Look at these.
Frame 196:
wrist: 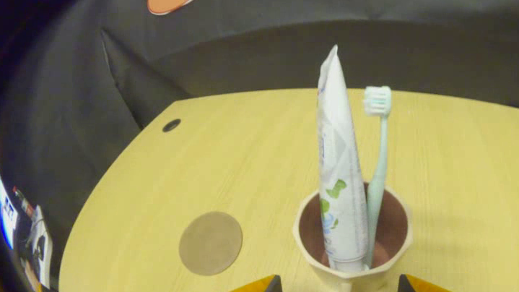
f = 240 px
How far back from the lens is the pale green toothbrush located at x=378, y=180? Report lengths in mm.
132

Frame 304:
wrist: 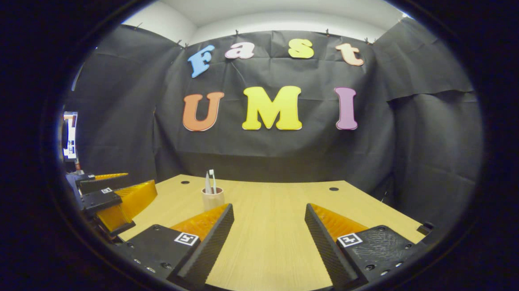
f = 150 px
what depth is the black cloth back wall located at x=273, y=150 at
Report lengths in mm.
771

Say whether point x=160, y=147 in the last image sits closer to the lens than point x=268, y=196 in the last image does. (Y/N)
N

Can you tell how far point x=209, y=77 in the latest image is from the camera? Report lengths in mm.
827

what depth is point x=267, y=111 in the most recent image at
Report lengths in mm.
783

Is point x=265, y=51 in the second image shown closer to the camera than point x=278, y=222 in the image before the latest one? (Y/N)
N

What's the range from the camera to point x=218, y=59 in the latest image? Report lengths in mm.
828

